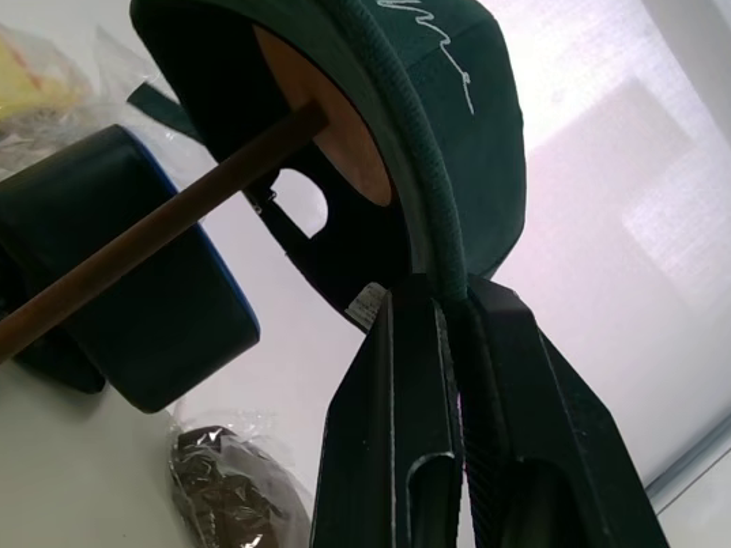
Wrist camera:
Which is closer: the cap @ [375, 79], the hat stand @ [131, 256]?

The cap.

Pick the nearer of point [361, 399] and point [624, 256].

Point [361, 399].

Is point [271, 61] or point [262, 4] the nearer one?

Point [262, 4].

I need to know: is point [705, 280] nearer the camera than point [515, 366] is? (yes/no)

No.

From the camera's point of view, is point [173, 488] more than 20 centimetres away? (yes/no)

Yes.

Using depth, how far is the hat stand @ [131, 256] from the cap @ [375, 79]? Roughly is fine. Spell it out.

Fourteen centimetres.

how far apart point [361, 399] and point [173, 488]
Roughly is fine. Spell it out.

Thirty-eight centimetres.

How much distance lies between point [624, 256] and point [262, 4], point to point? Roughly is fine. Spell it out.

Seventy-four centimetres.

